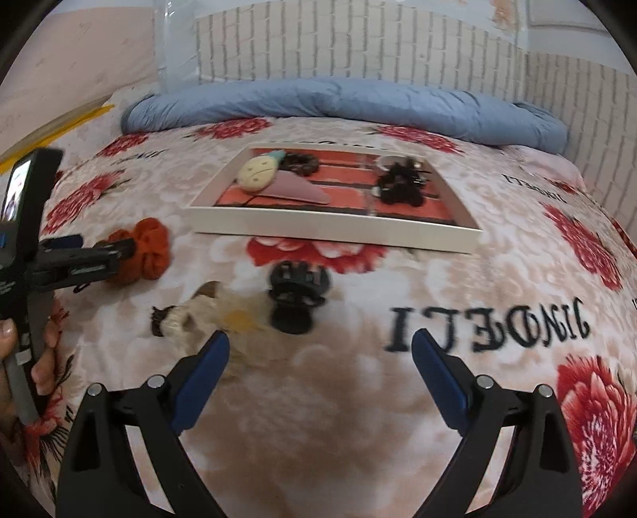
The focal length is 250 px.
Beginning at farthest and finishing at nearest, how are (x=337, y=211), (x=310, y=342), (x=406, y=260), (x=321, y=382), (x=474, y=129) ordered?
(x=474, y=129)
(x=337, y=211)
(x=406, y=260)
(x=310, y=342)
(x=321, y=382)

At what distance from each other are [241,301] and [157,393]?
4.18 inches

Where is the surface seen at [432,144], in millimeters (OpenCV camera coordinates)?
(309, -320, 568)

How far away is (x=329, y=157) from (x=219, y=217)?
25.3cm

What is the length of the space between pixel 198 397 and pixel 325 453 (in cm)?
8.0

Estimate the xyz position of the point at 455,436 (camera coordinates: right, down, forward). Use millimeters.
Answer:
(85, 110, 108)

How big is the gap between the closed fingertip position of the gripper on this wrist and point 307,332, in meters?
0.048

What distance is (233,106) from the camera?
0.714 meters

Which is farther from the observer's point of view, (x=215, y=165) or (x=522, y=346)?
(x=215, y=165)

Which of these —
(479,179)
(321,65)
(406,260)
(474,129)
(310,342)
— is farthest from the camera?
(321,65)

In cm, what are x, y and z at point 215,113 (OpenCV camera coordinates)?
(-38.4, -54.5, 72.8)

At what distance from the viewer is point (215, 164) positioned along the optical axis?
16.34 inches

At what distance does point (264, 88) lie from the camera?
70.8cm

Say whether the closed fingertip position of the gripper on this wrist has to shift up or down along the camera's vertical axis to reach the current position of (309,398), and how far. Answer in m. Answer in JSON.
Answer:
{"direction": "down", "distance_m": 0.047}

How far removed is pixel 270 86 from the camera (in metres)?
0.710

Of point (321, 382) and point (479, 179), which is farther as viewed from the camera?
point (479, 179)

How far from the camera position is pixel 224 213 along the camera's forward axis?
9.19 inches

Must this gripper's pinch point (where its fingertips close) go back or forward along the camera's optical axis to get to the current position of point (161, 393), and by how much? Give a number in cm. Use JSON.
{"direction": "back", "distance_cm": 6.9}

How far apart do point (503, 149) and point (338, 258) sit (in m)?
0.927

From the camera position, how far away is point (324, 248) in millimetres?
244

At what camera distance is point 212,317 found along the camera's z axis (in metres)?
0.145

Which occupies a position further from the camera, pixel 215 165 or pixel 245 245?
pixel 215 165

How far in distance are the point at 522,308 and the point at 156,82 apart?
1652 millimetres

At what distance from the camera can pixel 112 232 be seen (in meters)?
0.256

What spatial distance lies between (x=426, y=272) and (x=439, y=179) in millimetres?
198

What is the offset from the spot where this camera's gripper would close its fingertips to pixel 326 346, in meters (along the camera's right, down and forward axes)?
(0.004, 0.023, 0.036)

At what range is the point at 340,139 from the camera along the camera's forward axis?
52.2cm
